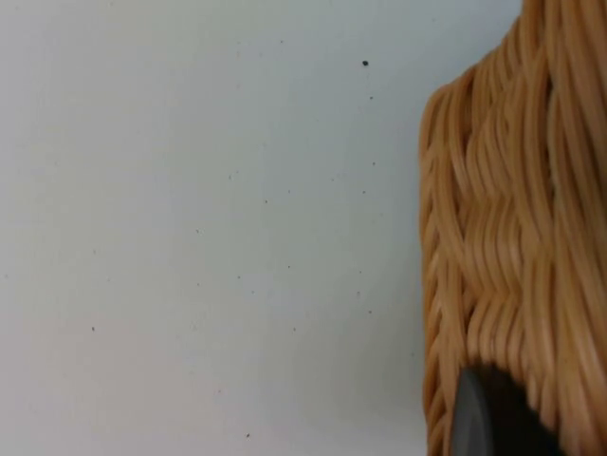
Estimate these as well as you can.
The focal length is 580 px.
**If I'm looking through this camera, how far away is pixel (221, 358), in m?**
~0.207 m

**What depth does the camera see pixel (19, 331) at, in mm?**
~175 mm

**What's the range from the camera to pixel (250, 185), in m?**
~0.211 m

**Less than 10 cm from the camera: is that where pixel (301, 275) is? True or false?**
false

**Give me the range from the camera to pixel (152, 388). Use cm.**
~19.5 cm

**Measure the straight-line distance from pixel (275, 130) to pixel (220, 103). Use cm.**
~2.2 cm

